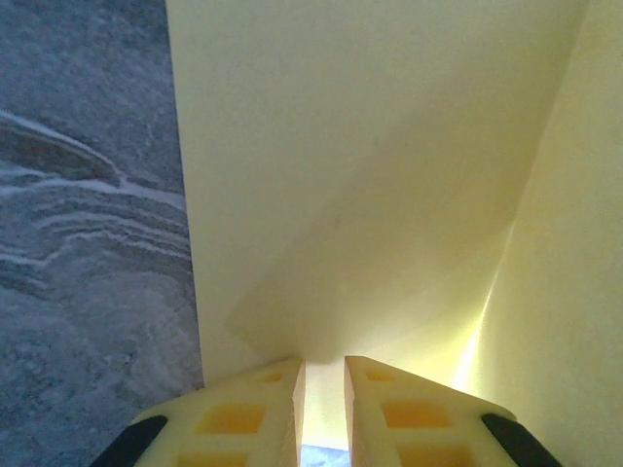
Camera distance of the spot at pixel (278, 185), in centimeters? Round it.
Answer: It's 6 centimeters away.
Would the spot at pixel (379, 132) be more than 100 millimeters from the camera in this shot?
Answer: No
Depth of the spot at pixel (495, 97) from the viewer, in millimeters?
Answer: It's roughly 70 millimeters from the lens.
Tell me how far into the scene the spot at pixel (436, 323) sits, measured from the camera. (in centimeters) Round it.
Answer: Around 10 centimeters.
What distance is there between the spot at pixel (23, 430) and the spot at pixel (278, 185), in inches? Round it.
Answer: Around 2 inches.
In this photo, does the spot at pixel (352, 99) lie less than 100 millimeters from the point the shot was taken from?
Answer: Yes
